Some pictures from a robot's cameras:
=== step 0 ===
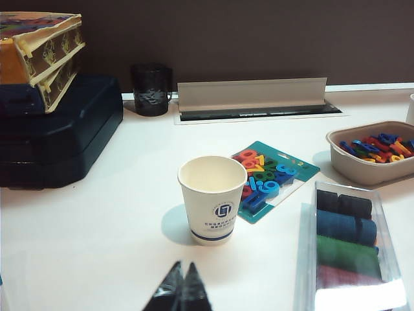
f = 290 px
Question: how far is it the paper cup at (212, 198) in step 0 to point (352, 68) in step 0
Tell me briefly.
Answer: My estimate is 25.5 inches.

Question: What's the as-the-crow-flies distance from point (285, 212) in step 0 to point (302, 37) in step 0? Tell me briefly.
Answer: My estimate is 19.0 inches.

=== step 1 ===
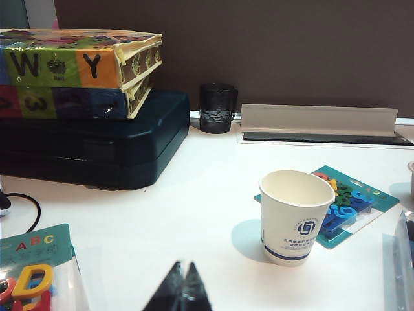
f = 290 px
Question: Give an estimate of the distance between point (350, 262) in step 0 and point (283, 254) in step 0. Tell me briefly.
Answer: Roughly 2.9 inches in a straight line.

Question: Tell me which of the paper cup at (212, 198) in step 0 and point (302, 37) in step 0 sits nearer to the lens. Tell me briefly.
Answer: Should be the paper cup at (212, 198) in step 0.

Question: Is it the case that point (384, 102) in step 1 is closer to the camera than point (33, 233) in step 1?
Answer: no

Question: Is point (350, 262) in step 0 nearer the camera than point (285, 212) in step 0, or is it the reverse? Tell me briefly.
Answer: Should be point (350, 262) in step 0.

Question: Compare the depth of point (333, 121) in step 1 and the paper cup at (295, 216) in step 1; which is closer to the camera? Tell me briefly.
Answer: The paper cup at (295, 216) in step 1 is the nearer one.

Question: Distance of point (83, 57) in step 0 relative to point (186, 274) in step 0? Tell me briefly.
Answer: Best guess: 21.4 inches.

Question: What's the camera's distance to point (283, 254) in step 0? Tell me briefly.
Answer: Its depth is about 13.0 inches.

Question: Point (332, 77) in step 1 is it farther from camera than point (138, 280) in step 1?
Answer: yes

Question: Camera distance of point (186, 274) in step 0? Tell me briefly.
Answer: It's roughly 12.1 inches from the lens.

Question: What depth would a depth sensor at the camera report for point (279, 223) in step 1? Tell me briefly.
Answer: Approximately 11.5 inches.

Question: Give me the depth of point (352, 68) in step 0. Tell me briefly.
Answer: Depth: 29.9 inches.

